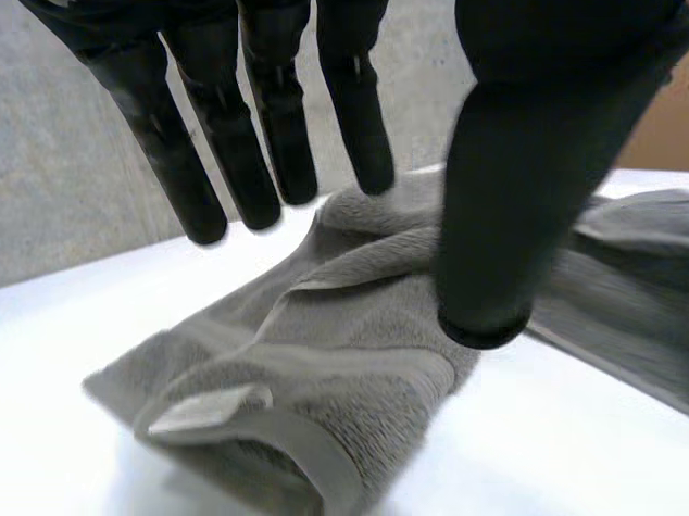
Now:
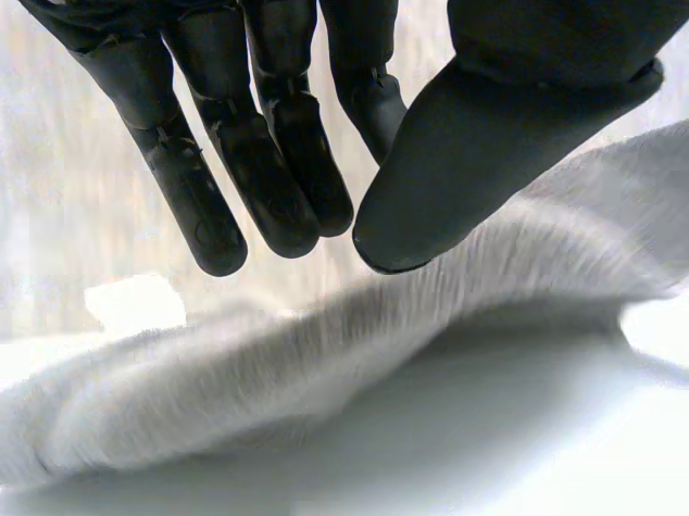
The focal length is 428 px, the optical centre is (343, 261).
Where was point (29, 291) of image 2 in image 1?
out of view
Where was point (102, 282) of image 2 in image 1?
out of view
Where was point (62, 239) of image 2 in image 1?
out of view
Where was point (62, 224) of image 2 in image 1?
out of view
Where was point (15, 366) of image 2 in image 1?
out of view
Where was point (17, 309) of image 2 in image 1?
out of view
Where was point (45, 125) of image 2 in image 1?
out of view
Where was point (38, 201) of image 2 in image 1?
out of view
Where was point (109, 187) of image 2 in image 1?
out of view
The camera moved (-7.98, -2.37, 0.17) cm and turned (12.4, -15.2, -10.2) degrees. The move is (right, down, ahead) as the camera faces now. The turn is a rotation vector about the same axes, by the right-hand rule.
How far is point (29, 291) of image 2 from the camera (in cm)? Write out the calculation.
In image 1: out of view, so can't triangulate
Depth ≈ 58.8 cm
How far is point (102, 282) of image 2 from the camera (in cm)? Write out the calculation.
In image 1: out of view, so can't triangulate
Depth ≈ 61.3 cm
